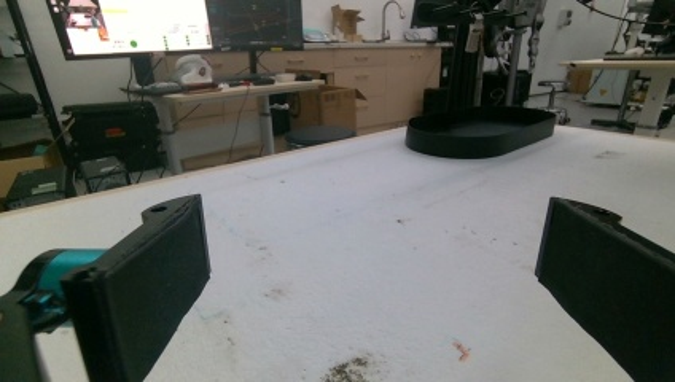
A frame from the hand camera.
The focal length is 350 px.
Give a pixel on a white sheet, and its distance along the optical axis in m.

x=358, y=207, 0.32 m

depth check: the spot at x=605, y=150 beyond the spot at x=236, y=129?

Nope.

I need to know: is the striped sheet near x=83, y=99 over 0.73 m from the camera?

This image doesn't seem to have a striped sheet in it.

Depth of the spot at x=131, y=121 from the viewer?

The depth is 2.31 m.

